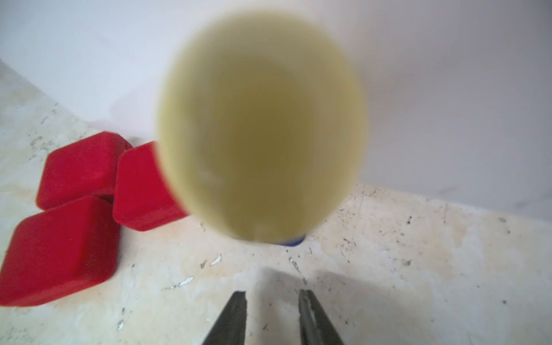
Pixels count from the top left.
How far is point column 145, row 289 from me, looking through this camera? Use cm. 11.9
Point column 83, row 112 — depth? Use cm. 16.6
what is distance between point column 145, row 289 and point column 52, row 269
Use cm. 5.1
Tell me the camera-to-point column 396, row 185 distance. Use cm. 11.9
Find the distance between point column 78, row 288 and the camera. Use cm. 11.5
